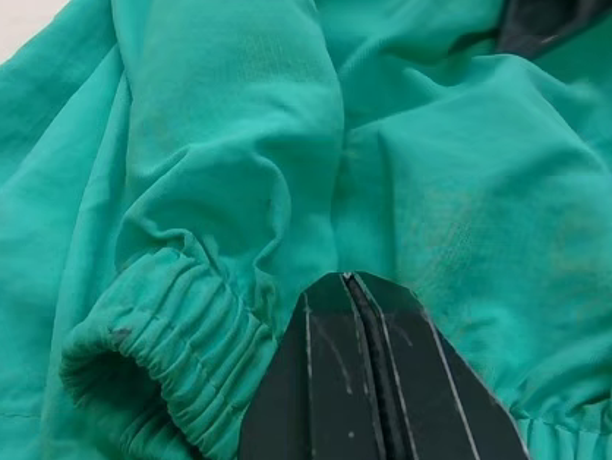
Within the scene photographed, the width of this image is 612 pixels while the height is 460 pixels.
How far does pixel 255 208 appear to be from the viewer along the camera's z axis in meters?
0.099

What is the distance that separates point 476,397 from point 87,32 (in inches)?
4.97

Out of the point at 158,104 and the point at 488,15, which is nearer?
the point at 158,104

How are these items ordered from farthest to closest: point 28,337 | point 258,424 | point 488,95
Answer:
point 488,95
point 28,337
point 258,424

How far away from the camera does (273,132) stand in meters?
0.102

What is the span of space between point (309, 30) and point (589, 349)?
82mm

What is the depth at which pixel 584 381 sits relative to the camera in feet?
0.306

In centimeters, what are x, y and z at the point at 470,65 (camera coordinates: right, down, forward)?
(4.0, -4.0, 14.3)

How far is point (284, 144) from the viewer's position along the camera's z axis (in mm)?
104

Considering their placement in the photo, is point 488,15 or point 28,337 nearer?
point 28,337

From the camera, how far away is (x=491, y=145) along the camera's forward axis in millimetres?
116

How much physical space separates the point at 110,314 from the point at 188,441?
0.067 feet

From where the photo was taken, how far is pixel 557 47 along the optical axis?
0.487 ft

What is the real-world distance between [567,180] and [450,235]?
0.089 feet

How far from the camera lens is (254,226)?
0.099 meters

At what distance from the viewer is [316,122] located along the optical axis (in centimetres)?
10.9

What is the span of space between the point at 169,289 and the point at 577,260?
71 mm

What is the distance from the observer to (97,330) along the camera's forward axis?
7.4 centimetres

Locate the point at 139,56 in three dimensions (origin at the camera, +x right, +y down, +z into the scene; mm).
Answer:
(-37, -38, 127)

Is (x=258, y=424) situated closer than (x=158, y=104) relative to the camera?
Yes

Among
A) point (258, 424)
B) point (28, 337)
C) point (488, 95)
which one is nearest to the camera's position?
point (258, 424)

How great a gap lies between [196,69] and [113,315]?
57mm

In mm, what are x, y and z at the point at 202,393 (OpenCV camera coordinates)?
(-14, 22, 76)
